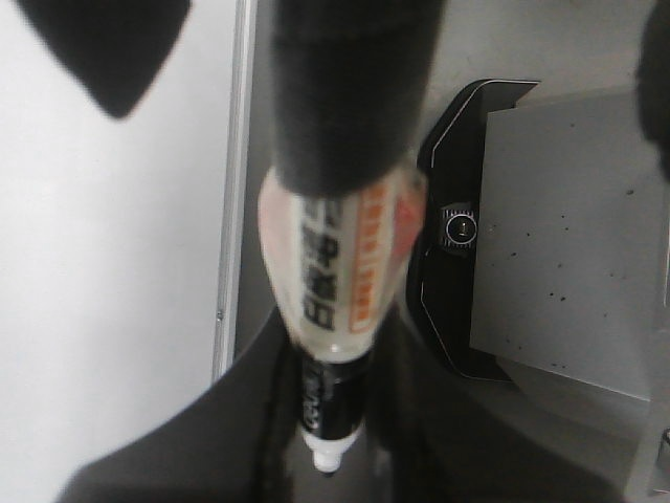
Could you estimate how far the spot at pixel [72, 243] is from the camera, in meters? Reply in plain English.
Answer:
The estimated depth of the spot at pixel [72, 243] from the camera is 0.269 meters.
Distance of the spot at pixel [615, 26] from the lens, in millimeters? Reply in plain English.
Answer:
The range from the camera to the spot at pixel [615, 26] is 988 millimeters.
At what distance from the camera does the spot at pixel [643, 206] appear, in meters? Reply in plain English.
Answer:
The range from the camera to the spot at pixel [643, 206] is 0.492 meters.
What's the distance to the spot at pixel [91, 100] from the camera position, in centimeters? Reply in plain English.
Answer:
The spot at pixel [91, 100] appears at a camera distance of 27.1 centimeters.
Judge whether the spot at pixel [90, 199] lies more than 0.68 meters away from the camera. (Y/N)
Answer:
N
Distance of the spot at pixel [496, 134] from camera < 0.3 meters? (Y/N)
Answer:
N
